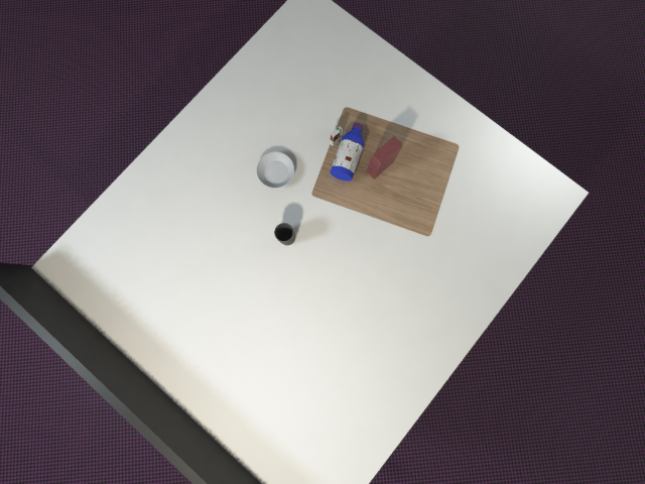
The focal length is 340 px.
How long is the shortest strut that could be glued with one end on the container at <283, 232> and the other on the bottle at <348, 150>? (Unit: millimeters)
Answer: 188
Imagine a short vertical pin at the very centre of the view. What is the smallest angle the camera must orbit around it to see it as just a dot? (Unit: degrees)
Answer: 8
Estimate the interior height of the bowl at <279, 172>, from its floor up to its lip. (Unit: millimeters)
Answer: 20
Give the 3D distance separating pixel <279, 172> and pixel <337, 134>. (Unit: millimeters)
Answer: 192
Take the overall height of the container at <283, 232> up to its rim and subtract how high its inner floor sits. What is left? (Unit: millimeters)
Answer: 80
